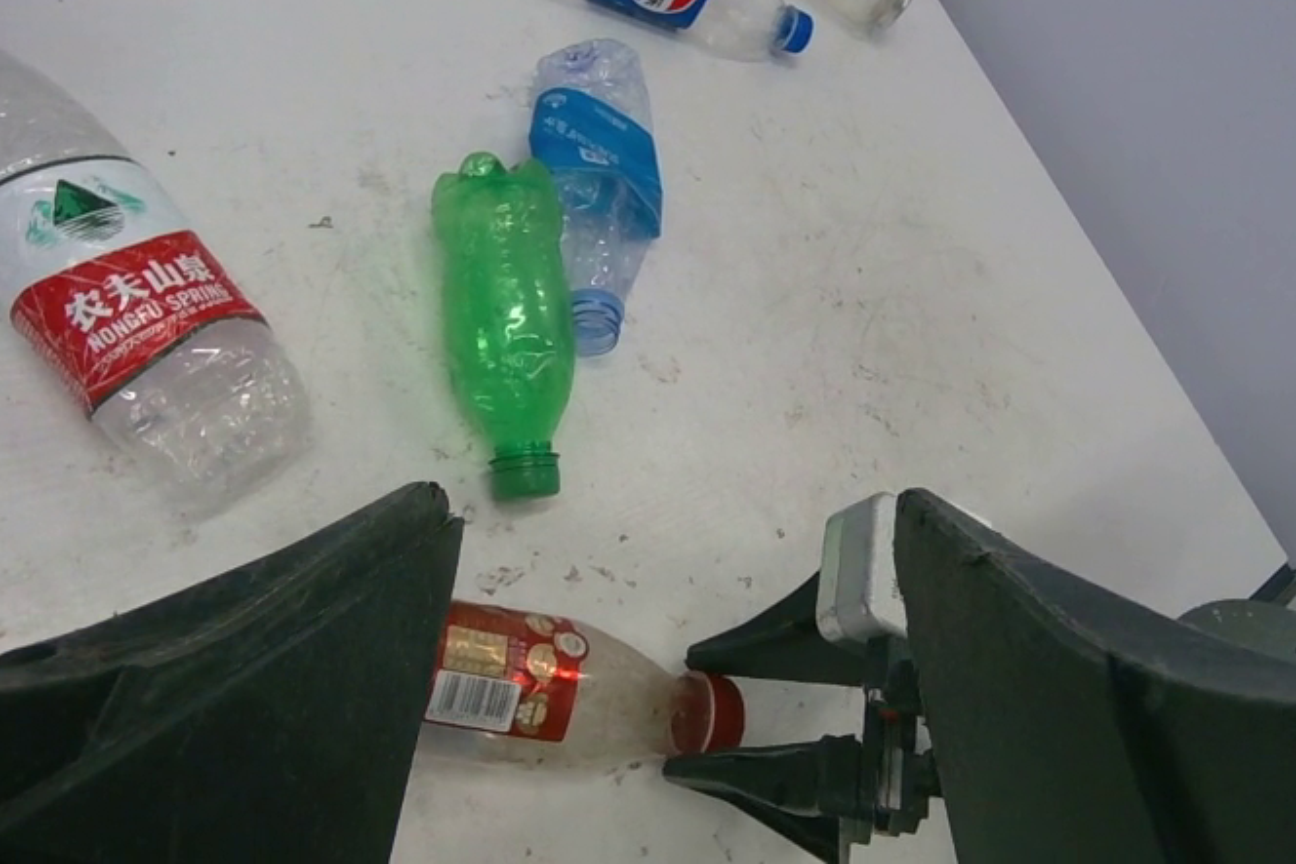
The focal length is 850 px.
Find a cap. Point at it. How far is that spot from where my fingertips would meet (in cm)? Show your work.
Where the fingertips would meet: pixel (668, 502), depth ≈ 14.9 cm
Cap: pixel (705, 728), depth ≈ 35.8 cm
Ahead = object depth - fingertip depth = 35.8 - 14.9 = 20.9 cm
Right of the fingertips ≈ 0.8 cm
Down from the fingertips ≈ 12.0 cm
Distance = √(ahead² + right² + down²) = √(20.9² + 0.8² + 12.0²) = 24.1 cm
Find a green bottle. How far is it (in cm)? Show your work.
Pixel: (498, 219)
Edges: (491, 155), (523, 495)
Size in the image = √((523 - 491)² + (495 - 155)²) = 342 px
Real size ≈ 15.7 cm
Distance from the camera = focal length · real size / size in the image = 850 · 15.7 / 342 = 39.0 cm
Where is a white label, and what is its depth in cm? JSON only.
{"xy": [73, 211], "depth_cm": 30.0}
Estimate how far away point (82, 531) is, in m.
0.31
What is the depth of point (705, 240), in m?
0.53
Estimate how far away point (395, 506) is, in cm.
12.6
